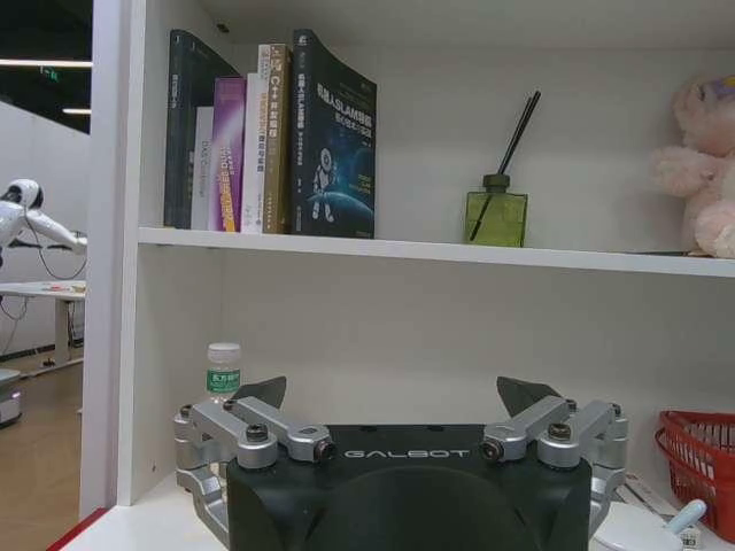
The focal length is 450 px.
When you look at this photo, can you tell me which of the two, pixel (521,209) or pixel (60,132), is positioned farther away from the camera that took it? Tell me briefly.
Farther: pixel (60,132)
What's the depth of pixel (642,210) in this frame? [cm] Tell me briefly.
Its depth is about 67.3 centimetres.
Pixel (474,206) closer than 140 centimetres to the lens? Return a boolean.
true
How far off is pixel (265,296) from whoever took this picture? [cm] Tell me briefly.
I'd say 74.8 centimetres.
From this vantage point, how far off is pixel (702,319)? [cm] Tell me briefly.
Roughly 67.3 centimetres from the viewpoint.
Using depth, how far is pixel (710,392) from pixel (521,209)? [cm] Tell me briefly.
About 40.1 centimetres, straight-line.
